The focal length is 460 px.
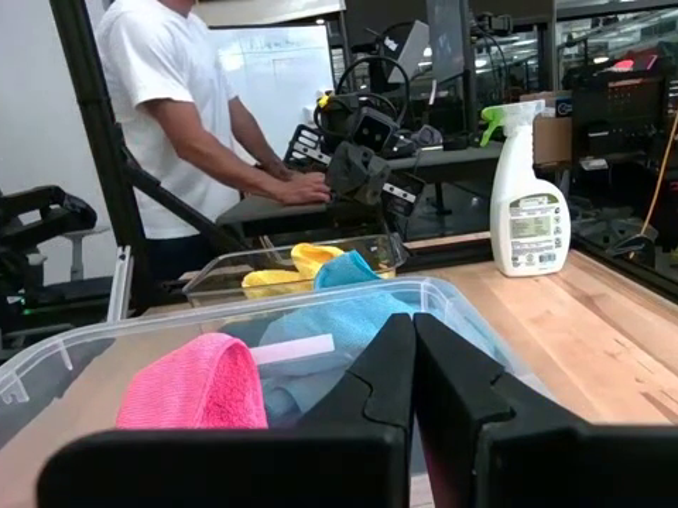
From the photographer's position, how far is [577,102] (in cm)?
230.4

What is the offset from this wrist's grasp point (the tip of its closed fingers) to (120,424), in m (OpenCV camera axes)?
(-0.132, 0.070, 0.138)

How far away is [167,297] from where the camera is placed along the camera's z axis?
2.633ft

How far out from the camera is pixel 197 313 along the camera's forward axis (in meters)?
0.31

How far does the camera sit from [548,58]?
11.463ft

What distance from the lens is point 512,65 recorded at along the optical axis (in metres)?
3.48

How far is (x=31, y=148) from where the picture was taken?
2.85m

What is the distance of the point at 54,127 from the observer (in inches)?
113.34

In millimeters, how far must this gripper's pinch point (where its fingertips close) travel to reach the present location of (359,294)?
208

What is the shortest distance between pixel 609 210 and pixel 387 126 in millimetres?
2843

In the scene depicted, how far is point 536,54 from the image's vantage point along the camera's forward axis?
11.605 ft

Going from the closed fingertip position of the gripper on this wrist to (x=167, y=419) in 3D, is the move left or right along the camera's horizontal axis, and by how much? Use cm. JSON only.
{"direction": "left", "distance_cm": 10.6}

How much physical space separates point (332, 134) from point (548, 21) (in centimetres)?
376.9

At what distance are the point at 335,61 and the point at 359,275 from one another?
3442 mm

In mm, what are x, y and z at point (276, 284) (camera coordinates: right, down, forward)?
(-71, 35, 538)

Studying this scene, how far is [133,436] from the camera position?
37 mm

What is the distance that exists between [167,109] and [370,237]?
53.5 cm

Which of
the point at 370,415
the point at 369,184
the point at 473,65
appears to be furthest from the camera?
the point at 473,65

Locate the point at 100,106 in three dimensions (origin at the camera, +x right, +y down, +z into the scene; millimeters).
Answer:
(-350, -218, 700)

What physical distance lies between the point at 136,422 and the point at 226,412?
0.151ft

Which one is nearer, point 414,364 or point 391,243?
point 414,364

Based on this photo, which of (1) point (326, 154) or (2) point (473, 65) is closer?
(1) point (326, 154)

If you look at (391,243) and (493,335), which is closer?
(493,335)

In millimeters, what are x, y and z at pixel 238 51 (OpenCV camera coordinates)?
(-689, -1399, 3209)

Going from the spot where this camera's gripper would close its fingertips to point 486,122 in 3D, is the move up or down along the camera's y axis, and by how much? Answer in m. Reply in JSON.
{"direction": "up", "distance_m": 0.222}

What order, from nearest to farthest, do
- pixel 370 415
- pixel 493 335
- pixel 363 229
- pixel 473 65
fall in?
pixel 370 415 → pixel 493 335 → pixel 363 229 → pixel 473 65

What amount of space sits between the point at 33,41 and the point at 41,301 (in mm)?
2640
